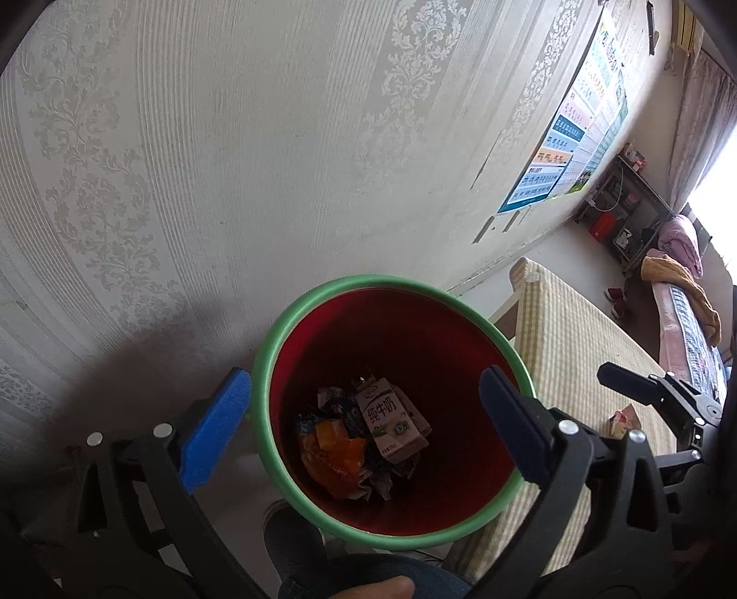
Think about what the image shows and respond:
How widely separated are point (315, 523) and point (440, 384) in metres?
0.247

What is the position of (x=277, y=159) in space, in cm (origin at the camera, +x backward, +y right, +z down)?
(-19.8, -7.0, -10.1)

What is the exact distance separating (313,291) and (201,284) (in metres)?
0.120

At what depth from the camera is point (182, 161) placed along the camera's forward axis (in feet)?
0.485

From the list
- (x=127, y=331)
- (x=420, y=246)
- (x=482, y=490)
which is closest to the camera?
(x=482, y=490)

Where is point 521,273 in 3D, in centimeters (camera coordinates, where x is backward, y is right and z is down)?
(-41.3, 25.1, -2.4)

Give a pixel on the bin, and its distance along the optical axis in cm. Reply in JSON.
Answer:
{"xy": [323, 516], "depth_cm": 13.5}

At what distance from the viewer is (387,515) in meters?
0.228

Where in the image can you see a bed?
[687,323]

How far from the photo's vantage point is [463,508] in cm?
18.2

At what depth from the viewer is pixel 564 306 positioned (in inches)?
14.55

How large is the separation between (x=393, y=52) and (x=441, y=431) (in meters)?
0.429

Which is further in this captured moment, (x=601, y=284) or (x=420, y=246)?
(x=601, y=284)

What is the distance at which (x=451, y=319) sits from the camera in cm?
28.8

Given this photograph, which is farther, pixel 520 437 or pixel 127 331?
pixel 127 331

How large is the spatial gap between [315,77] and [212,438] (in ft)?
0.709

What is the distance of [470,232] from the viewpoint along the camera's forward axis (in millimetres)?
587

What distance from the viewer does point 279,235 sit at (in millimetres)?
266

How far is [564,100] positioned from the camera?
0.363 meters
